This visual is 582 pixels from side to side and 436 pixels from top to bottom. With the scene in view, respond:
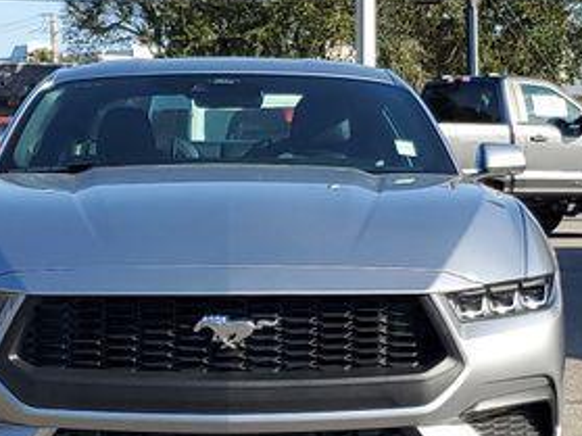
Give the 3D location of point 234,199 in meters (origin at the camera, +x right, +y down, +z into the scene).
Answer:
(-0.18, -0.06, 5.19)

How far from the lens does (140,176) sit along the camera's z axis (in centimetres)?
571

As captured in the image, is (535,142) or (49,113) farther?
(535,142)

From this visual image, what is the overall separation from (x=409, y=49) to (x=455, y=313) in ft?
144

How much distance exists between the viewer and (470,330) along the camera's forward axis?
4.78 meters

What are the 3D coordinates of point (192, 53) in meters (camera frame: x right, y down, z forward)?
(-2.61, -4.38, 43.24)

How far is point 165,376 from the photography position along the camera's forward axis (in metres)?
4.62

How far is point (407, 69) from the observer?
48.1 meters

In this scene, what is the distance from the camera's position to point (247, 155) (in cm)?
626

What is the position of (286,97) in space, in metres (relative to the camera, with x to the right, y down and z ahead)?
(-0.02, -0.49, 6.57)

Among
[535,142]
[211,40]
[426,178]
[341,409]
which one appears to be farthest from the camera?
[211,40]

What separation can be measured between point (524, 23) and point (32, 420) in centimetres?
4604

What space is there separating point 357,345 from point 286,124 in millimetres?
1867

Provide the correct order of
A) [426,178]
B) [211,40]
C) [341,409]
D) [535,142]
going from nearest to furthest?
[341,409], [426,178], [535,142], [211,40]

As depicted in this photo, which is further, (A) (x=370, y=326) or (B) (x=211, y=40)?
(B) (x=211, y=40)

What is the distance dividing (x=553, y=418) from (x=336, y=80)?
2210 mm

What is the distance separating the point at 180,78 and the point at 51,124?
0.60 meters

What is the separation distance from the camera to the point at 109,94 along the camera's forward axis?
6.63 metres

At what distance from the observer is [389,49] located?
4715cm

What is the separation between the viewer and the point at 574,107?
2055 centimetres

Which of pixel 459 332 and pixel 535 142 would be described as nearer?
pixel 459 332

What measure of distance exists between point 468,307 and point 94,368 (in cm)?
112

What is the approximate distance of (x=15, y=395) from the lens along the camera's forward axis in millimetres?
4665
